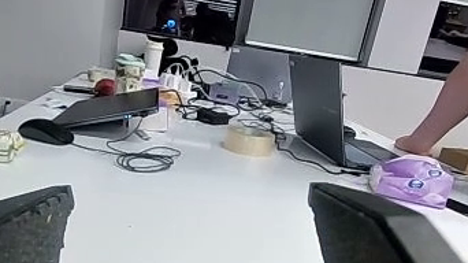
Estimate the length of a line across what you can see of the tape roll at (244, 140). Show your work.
Real size ≈ 10.7 cm
Edges: (228, 136), (274, 147)
Size in pixels = √((274 − 228)² + (147 − 136)²) = 47 px
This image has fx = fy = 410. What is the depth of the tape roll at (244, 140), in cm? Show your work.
Depth = focal length × real size / size in pixels = 410 × 10.7 / 47 = 93.3 cm
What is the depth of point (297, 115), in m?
1.18
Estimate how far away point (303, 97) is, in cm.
111.9
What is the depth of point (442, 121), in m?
1.12
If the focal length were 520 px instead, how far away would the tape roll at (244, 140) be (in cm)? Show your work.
Depth = focal length × real size / size in pixels = 520 × 10.7 / 47 = 118.4 cm
